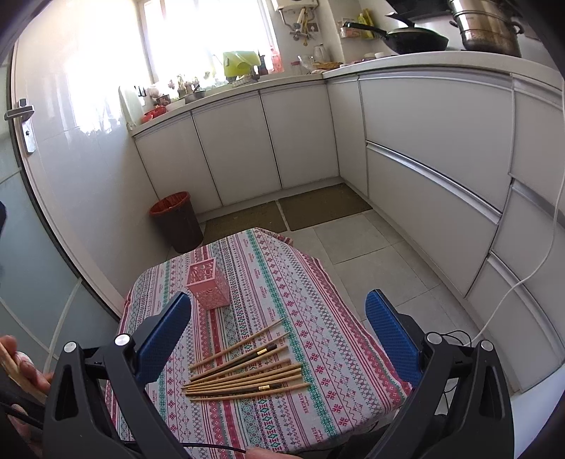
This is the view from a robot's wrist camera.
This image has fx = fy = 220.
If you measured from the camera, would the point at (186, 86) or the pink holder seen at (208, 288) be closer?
pink holder seen at (208, 288)

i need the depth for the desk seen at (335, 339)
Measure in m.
0.379

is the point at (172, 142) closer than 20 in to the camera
no

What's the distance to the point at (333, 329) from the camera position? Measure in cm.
39.8

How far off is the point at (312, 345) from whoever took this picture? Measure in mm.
381

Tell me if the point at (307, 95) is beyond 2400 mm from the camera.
no

